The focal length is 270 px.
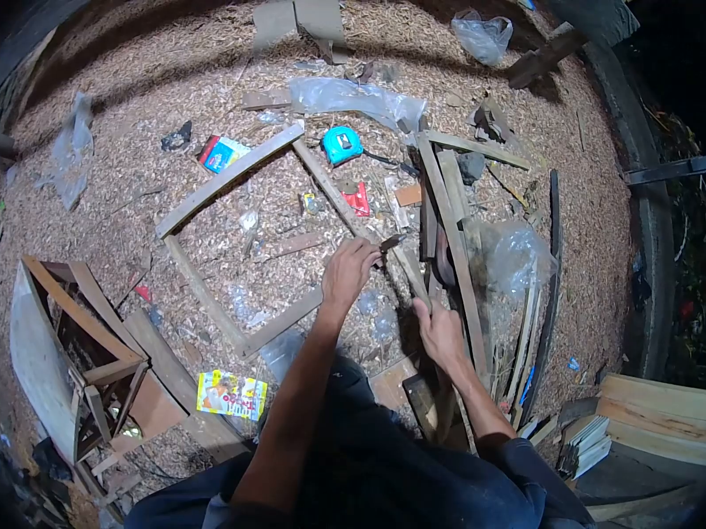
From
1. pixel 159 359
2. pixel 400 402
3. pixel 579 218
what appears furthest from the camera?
pixel 579 218

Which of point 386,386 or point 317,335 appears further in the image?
point 386,386

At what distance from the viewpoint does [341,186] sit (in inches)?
21.22

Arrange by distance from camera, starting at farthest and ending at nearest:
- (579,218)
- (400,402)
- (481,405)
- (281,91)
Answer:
(579,218) → (400,402) → (281,91) → (481,405)

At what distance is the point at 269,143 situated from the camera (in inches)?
18.24

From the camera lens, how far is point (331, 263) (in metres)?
0.46

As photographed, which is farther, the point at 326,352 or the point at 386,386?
the point at 386,386

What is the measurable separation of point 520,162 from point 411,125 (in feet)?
1.11

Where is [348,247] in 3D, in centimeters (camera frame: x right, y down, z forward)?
(-0.7, -2.8, 46.5)

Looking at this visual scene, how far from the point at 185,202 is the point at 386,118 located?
46.0 cm

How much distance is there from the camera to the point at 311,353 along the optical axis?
36.5cm

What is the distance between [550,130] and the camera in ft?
2.15

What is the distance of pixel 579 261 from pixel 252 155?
1033mm

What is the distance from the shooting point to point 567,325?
0.70 metres

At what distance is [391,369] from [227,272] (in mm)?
395

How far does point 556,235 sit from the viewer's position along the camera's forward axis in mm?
646

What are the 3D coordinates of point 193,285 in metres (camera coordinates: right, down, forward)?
(-0.304, 0.040, 0.455)

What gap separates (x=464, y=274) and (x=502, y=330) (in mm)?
239

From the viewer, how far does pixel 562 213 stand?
684 millimetres

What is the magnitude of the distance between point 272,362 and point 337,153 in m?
0.44

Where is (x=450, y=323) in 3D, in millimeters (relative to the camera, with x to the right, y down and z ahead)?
(153, 94, 405)

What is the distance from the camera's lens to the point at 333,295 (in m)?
0.46

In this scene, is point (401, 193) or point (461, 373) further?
point (401, 193)
